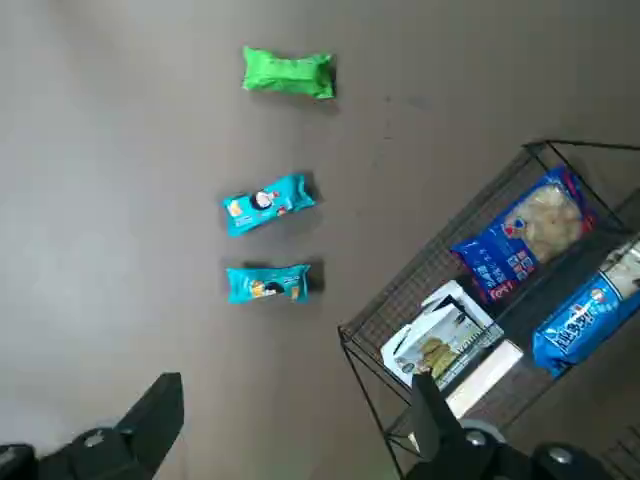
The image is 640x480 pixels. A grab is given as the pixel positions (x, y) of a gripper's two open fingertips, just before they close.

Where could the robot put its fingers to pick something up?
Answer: [[286, 98], [290, 57]]

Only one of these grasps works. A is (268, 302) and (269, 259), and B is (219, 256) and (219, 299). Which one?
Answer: A

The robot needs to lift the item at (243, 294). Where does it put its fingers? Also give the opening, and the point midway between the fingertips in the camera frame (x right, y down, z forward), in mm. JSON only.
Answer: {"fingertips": [[269, 263], [270, 298]], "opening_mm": 53, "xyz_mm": [-77, 58, 578]}

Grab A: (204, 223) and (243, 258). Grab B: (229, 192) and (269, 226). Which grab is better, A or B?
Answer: B

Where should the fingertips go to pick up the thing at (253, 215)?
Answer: [[259, 184], [276, 224]]

